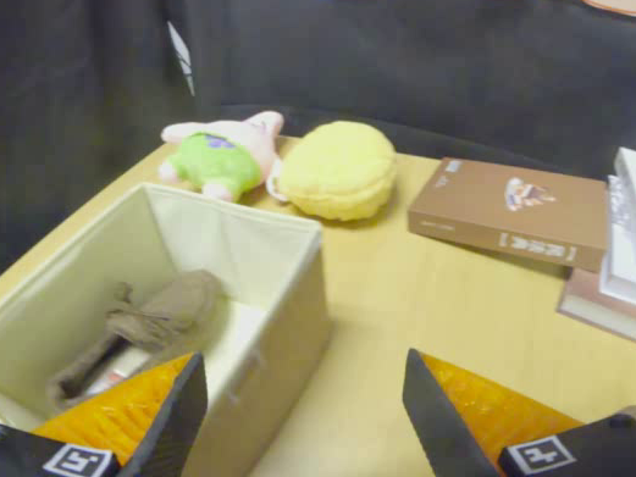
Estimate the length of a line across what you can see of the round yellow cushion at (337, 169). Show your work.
Real size: about 15.3 cm
Edge pixels: (283, 157), (394, 182)
Apparent size = sqrt((394 - 283)^2 + (182 - 157)^2) = 114 px
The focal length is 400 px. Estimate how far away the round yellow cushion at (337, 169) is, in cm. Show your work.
Distance = focal length * real size / apparent size = 400 * 15.3 / 114 = 53.7 cm
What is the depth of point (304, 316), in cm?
30.9
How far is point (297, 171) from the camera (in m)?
0.522
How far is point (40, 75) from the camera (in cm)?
56.9
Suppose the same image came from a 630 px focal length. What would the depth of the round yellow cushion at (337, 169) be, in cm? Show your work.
Distance = focal length * real size / apparent size = 630 * 15.3 / 114 = 84.6 cm
